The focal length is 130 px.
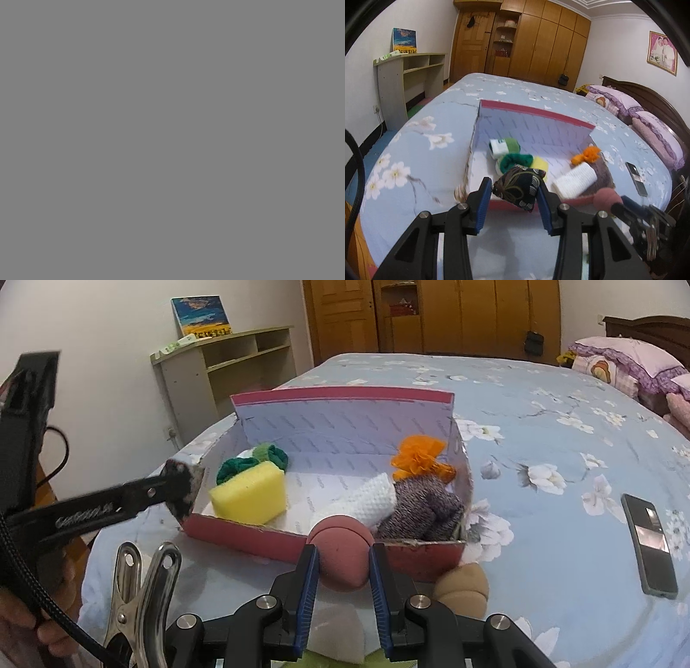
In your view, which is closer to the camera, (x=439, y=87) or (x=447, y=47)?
(x=439, y=87)

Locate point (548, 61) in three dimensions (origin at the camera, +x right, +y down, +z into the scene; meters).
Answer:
(0.803, -1.864, 2.342)

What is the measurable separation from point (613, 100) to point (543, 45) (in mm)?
2014

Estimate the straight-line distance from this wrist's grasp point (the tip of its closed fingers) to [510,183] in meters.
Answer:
0.018

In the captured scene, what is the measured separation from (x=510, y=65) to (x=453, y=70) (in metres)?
1.503

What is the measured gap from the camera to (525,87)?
90.6cm

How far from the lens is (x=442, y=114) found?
0.352 metres

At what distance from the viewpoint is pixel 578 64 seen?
7.793ft

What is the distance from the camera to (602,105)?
117.1cm

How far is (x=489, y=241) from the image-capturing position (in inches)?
5.63

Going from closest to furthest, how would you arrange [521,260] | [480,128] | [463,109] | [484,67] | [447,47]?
1. [521,260]
2. [480,128]
3. [463,109]
4. [447,47]
5. [484,67]

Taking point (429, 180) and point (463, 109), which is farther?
point (463, 109)

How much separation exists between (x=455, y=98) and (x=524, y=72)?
8.204 feet

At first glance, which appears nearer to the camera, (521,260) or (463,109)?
(521,260)

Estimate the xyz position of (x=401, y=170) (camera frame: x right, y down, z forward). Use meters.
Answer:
(-0.199, 0.043, 0.176)

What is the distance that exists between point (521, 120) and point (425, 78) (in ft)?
7.103

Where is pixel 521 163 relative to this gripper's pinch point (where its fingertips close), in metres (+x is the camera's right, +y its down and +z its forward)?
(0.014, -0.012, 0.056)

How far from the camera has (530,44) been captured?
208.9 centimetres

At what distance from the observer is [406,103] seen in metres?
1.298

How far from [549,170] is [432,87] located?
2202mm

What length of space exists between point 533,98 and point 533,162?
583 mm

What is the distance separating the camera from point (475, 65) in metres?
2.690

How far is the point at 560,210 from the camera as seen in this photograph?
73mm

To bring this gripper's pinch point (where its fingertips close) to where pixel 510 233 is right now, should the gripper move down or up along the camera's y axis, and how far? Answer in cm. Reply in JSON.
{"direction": "down", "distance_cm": 8.7}

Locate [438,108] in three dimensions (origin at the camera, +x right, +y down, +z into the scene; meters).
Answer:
(-0.251, -0.134, 0.388)

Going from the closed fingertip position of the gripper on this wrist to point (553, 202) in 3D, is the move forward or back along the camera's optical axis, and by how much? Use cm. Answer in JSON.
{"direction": "back", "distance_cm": 4.7}

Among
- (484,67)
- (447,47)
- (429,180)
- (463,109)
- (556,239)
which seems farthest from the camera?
(484,67)
